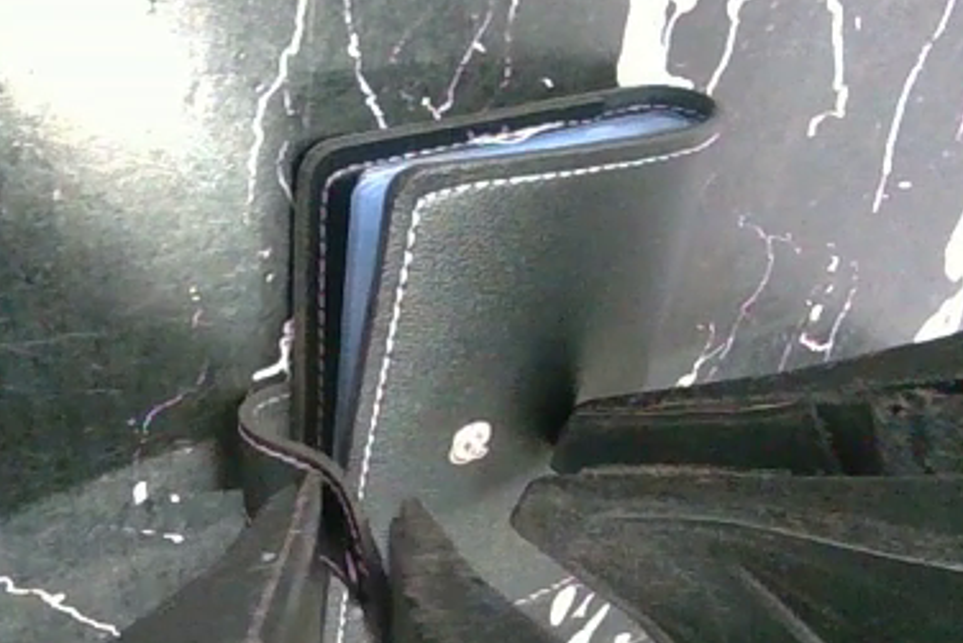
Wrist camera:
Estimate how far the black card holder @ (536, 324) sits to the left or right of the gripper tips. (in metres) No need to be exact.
Right: 0.03 metres
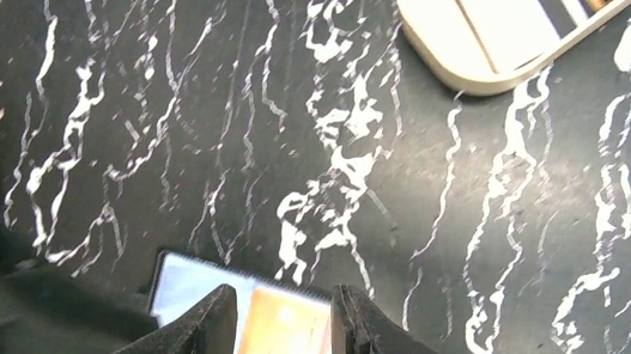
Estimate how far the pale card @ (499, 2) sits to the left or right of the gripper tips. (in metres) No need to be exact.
Right: 0.13 metres
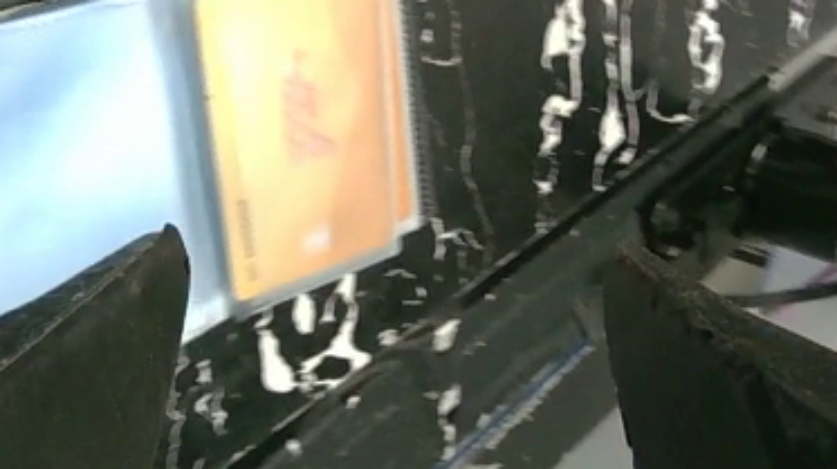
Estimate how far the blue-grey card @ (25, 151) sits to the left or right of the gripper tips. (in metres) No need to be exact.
Left: 0.08 metres
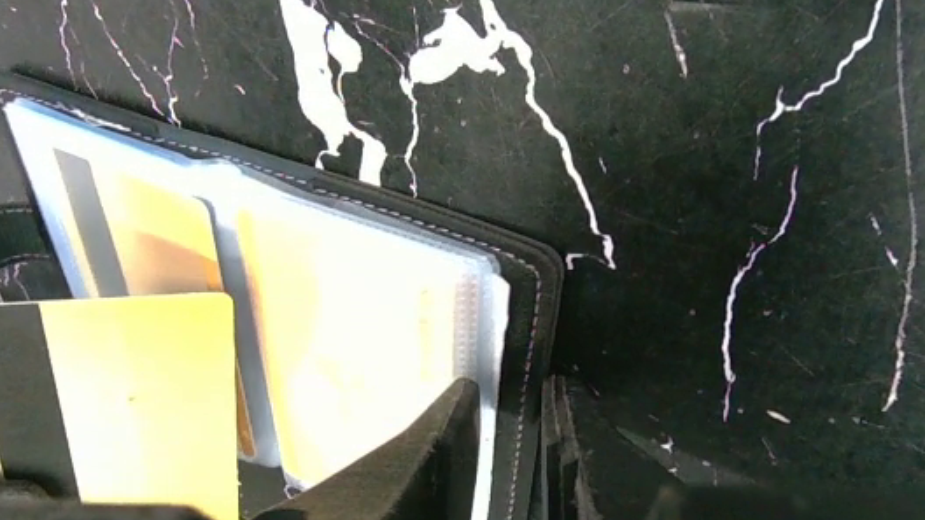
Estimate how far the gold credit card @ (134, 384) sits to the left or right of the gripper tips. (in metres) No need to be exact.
Left: 0.08 metres
